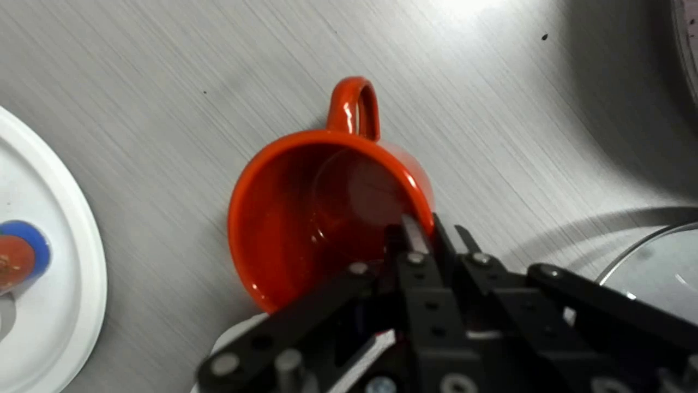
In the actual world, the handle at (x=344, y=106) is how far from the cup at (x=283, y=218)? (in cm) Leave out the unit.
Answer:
6.8
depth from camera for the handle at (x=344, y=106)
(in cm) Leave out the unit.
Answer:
17.2
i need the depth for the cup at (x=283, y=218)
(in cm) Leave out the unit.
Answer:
20.5
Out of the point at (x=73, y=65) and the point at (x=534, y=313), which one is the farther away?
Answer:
point at (x=73, y=65)
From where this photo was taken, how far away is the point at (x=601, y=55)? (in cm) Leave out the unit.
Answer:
23.7
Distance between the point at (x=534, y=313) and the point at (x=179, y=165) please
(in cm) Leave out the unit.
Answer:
22.3
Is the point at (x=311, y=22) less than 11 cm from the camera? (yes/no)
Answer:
no
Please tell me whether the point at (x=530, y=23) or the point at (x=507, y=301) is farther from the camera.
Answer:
point at (x=530, y=23)
